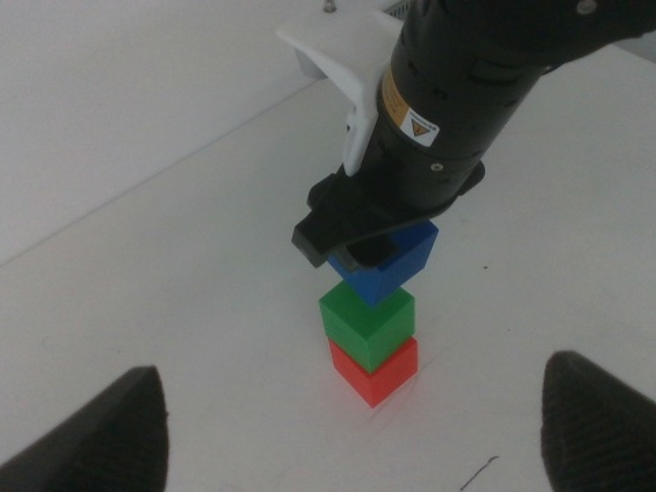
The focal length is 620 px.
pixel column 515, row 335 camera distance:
540 millimeters.
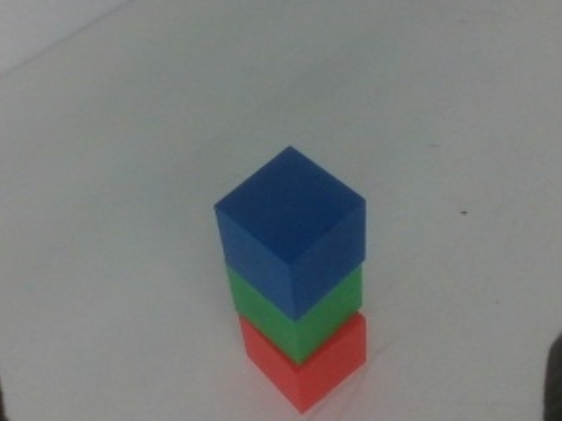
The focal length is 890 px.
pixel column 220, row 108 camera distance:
684 millimeters.
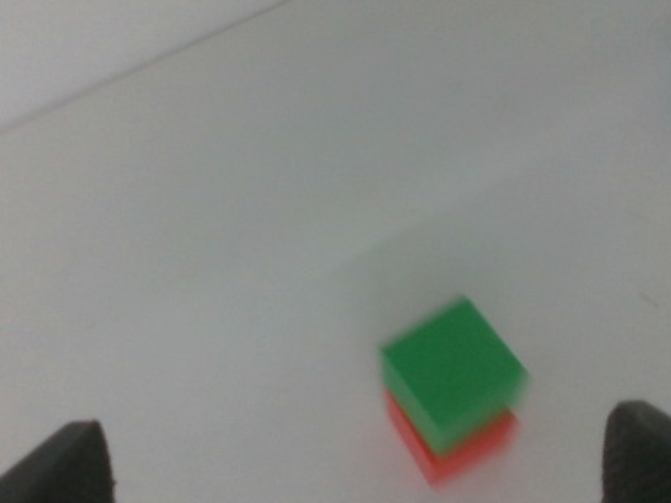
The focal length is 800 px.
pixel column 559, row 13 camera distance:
628 millimeters.
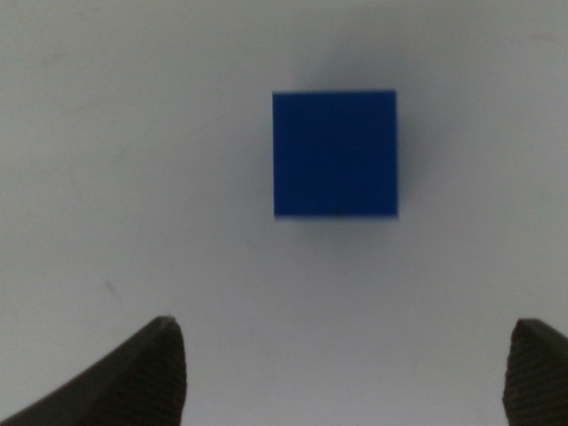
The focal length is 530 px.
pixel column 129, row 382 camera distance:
92 millimeters.
